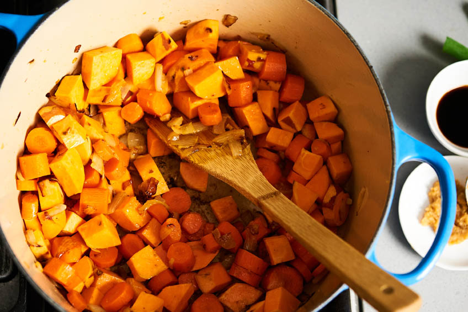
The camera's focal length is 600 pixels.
the chopped carrot at 283,279 camera distance: 16.8 inches
range to the chopped onion piece at 189,128: 17.8 inches
depth excess of the spot at 283,28 over the pot side handle at 448,201: 3.0 inches
est. distance the orange cubed vegetable at 69,171 to the pot side handle at 448,201: 9.8 inches
est. distance the chopped onion piece at 189,128 to the carrot slice at 117,296: 5.3 inches
